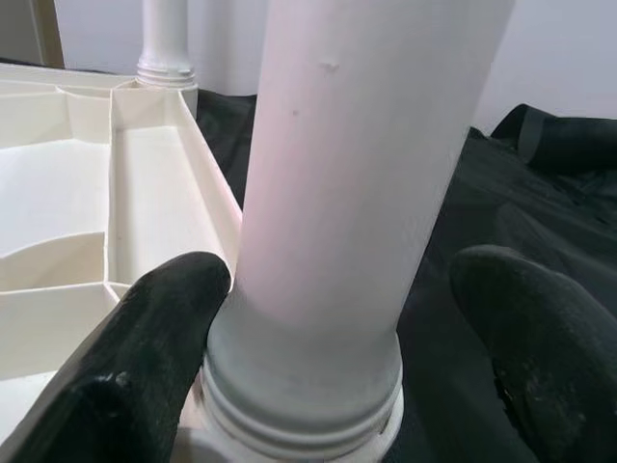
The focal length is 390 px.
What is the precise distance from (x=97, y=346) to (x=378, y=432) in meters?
0.057

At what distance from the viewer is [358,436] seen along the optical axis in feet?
0.247

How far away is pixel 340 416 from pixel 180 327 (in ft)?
0.113

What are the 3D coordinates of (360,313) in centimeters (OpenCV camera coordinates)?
(0.9, 1.5, 6.9)

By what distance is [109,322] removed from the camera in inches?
2.63

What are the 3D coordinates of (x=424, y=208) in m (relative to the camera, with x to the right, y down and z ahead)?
(0.019, -0.003, 0.065)

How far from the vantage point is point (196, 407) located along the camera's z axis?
0.270 feet

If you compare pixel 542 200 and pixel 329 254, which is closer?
pixel 329 254

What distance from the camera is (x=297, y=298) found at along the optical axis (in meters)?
0.067

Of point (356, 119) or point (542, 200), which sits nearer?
point (356, 119)

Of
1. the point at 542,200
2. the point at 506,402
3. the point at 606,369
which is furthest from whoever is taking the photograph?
the point at 542,200

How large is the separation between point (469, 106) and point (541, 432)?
5.4cm

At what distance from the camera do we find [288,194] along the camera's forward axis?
0.205ft

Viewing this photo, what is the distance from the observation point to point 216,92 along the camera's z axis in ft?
1.622

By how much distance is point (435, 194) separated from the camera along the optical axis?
6.5 cm

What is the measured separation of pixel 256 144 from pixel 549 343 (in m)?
0.060

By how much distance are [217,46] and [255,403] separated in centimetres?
48.1

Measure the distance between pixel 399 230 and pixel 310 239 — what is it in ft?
0.048

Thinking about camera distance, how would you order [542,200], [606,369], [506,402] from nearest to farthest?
[606,369] → [506,402] → [542,200]

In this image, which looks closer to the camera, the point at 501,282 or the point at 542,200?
the point at 501,282

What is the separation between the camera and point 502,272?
81 millimetres

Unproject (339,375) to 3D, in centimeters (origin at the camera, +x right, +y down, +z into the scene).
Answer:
(0.6, 2.7, 7.2)

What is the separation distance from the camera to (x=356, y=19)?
53mm
